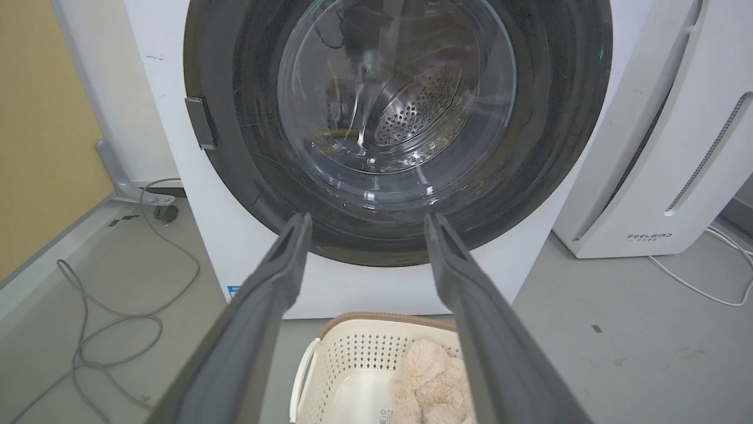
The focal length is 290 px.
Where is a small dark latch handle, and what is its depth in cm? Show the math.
Location: (201, 121)
Edge pixels: (194, 97), (207, 149)
Size in pixels = sqrt((207 - 194)**2 + (149 - 97)**2) = 54 px
Physical size ~ 6.2 cm
Distance from the camera = focal length * physical size / size in pixels = 290 * 6.2 / 54 = 33.3 cm
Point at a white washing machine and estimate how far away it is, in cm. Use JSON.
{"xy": [352, 288], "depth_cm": 57.1}
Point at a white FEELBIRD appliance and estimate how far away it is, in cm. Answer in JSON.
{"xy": [665, 147], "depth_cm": 59.9}
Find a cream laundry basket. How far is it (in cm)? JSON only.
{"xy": [352, 348], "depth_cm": 52.4}
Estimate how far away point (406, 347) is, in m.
0.520
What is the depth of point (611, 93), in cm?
37.5
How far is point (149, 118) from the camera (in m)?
0.866
